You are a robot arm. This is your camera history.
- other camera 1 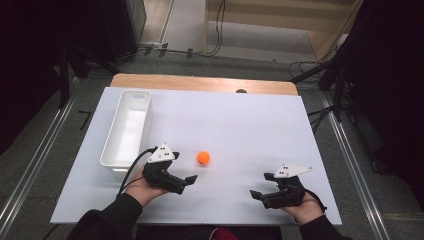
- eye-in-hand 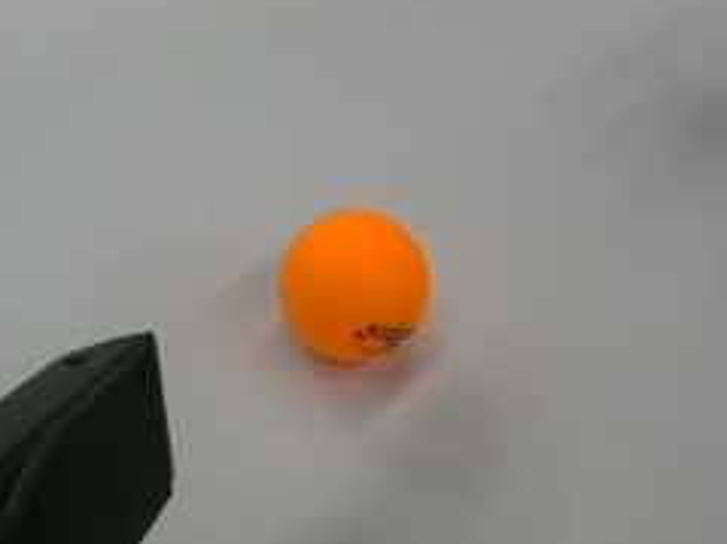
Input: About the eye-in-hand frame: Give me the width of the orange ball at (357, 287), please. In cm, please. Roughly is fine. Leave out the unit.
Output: 4
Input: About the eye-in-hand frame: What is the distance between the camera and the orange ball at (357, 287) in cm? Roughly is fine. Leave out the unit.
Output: 16
